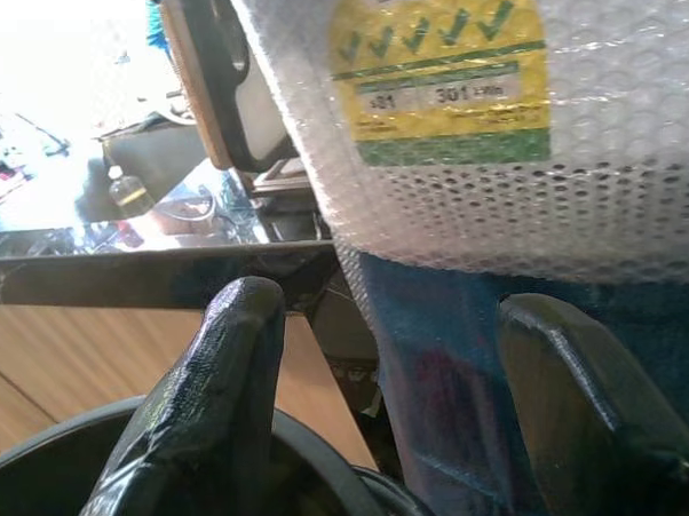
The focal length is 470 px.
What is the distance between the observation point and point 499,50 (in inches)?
6.07

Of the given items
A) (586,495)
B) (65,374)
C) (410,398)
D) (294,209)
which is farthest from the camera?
(65,374)

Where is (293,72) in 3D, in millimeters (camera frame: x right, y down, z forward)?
(-21, -78, 195)

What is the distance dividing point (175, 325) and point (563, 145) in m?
0.556

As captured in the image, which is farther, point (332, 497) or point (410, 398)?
point (410, 398)

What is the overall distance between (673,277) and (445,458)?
23.5 cm

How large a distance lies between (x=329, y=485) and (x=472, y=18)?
163 millimetres

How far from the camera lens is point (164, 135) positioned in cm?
96.8

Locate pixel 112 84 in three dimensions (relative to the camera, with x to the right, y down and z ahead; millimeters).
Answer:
(-492, -369, 989)

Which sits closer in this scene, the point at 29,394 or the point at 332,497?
the point at 332,497

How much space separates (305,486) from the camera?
7.14 inches

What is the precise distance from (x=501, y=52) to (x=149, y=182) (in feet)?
3.358

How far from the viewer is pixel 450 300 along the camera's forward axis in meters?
0.266

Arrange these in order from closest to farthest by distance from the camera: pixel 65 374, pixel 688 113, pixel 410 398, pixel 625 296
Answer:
pixel 688 113 → pixel 625 296 → pixel 410 398 → pixel 65 374

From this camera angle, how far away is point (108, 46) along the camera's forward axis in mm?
945

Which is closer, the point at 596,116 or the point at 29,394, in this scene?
the point at 596,116

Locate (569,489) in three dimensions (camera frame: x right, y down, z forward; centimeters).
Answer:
(3.5, 3.6, 7.2)

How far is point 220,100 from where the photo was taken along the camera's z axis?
0.361 meters

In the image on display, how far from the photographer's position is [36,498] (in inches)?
9.62

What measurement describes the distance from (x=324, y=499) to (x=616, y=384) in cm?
13.1

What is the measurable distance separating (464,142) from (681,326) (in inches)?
5.34

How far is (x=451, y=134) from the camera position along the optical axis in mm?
183

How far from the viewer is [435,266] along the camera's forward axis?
245 mm
